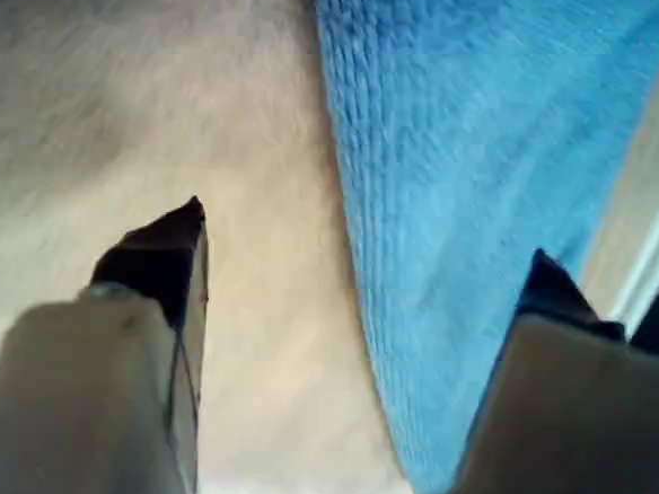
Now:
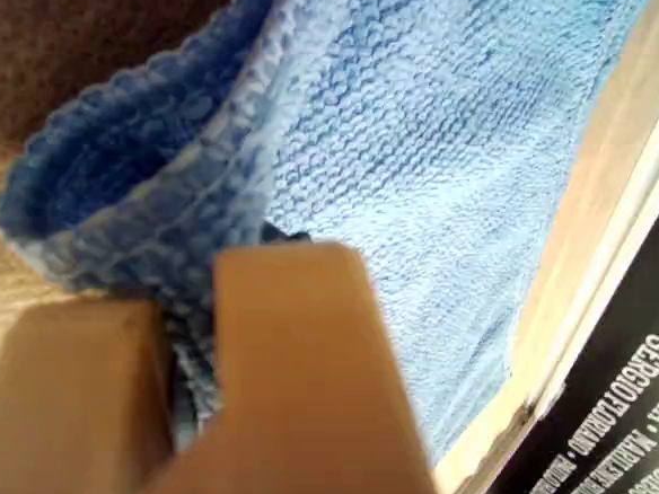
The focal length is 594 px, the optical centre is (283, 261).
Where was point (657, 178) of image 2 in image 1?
out of view
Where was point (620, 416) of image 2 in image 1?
out of view
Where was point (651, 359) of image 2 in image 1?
out of view
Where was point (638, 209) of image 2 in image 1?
out of view
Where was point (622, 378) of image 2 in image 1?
out of view
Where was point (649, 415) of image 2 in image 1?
out of view
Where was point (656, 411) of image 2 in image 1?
out of view
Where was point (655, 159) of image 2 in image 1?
out of view
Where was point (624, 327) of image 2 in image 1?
out of view
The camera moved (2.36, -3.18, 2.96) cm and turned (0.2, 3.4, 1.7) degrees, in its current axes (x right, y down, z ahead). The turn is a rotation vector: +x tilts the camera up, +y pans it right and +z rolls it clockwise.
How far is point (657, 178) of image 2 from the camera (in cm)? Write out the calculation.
Same point in image 1: out of view, so can't triangulate
Depth ≈ 36.4 cm
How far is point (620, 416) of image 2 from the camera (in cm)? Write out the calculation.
Same point in image 1: out of view, so can't triangulate
Depth ≈ 68.2 cm
